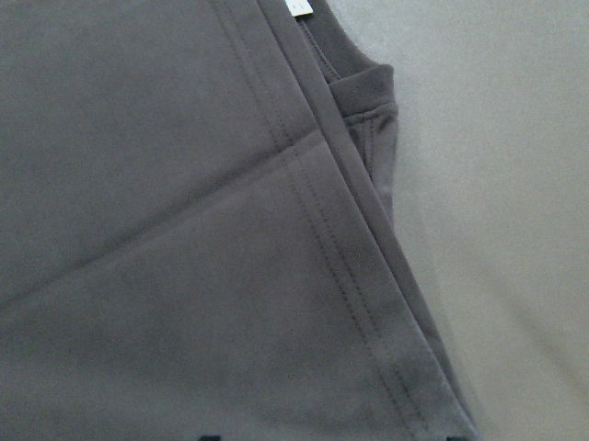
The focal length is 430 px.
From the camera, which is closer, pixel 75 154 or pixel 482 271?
pixel 482 271

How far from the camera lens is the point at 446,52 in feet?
0.642

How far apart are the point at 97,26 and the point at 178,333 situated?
6.45 inches

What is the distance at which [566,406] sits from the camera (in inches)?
6.16

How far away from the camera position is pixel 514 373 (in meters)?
0.161

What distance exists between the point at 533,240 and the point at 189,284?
0.471 feet

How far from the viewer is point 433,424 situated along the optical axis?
160mm

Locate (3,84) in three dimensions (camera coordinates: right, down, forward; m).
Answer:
(-0.151, -0.069, 0.219)

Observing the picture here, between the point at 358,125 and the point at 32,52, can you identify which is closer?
the point at 358,125

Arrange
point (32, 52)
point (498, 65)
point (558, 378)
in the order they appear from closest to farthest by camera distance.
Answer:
point (558, 378)
point (498, 65)
point (32, 52)

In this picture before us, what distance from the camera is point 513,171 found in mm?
179

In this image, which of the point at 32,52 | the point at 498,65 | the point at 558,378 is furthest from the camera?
the point at 32,52

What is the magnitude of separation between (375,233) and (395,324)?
1.49 inches

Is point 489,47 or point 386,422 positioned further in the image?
point 489,47

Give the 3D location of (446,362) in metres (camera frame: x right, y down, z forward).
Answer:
(0.058, 0.056, 0.165)

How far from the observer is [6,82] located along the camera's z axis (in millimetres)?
219

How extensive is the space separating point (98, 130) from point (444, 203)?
164mm

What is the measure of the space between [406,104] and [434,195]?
44 mm

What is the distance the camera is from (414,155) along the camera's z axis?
186 millimetres

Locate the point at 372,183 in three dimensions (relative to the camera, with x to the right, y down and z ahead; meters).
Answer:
(0.033, -0.016, 0.184)

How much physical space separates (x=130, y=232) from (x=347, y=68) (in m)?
0.125

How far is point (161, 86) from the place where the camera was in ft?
0.682

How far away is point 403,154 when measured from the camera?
187 millimetres
